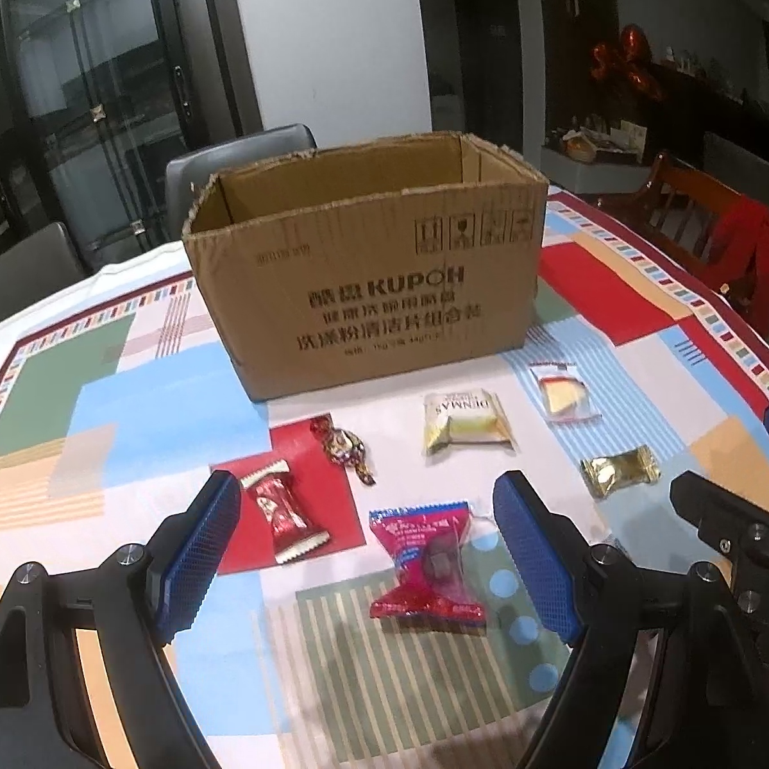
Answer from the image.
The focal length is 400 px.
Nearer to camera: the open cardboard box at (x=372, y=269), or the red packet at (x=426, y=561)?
The red packet
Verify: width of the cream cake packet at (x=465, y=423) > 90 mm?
No
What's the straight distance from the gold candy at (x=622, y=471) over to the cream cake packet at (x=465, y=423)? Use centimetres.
11 cm
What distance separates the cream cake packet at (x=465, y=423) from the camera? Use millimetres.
243 mm
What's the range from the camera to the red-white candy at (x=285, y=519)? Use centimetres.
22 cm
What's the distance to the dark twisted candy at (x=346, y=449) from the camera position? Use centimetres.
25 cm
